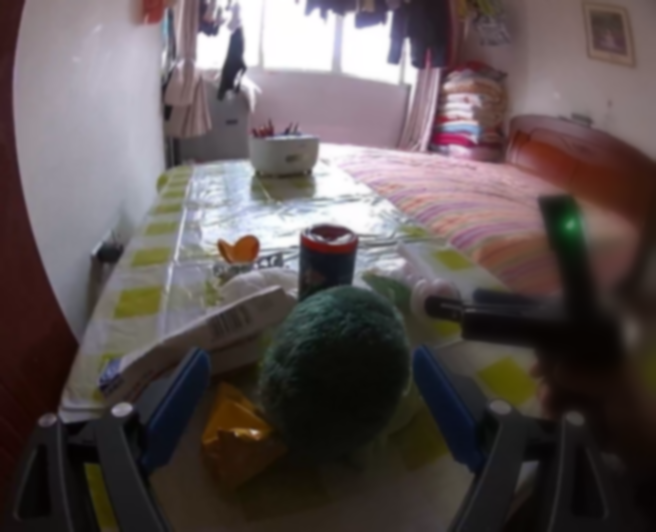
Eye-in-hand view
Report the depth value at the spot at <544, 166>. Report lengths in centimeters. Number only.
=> 186.3
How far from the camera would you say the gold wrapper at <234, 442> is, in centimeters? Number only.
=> 12.4
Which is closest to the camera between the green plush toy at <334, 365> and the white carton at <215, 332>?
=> green plush toy
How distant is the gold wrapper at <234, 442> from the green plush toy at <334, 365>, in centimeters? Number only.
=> 6.7
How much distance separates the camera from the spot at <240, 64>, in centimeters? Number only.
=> 156.6
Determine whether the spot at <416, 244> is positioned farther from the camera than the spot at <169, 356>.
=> Yes.
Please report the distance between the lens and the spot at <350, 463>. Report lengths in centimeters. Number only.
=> 16.1
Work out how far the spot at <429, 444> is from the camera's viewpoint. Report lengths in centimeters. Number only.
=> 17.4
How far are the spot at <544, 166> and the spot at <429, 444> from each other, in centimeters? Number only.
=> 261.4
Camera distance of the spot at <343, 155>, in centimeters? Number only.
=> 124.1
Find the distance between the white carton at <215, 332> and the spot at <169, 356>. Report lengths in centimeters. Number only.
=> 3.5
